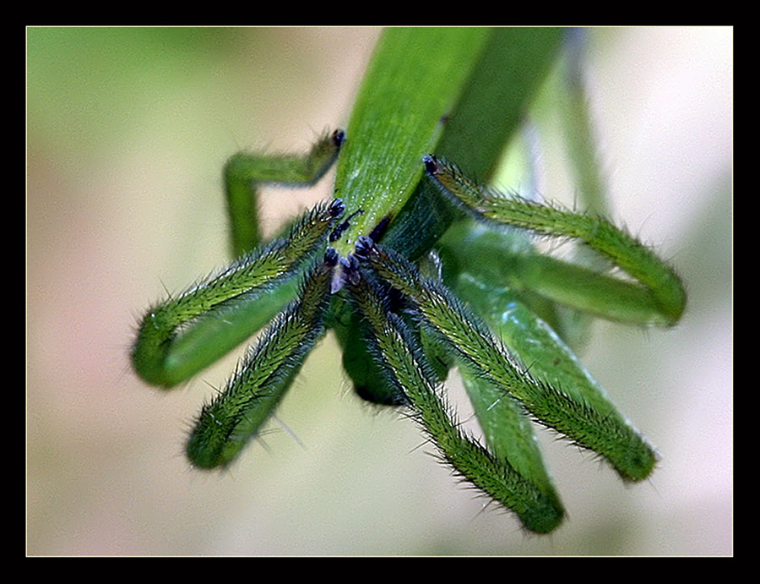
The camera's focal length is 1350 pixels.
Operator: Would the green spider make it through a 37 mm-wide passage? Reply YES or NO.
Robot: YES
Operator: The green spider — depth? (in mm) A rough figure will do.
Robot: 41
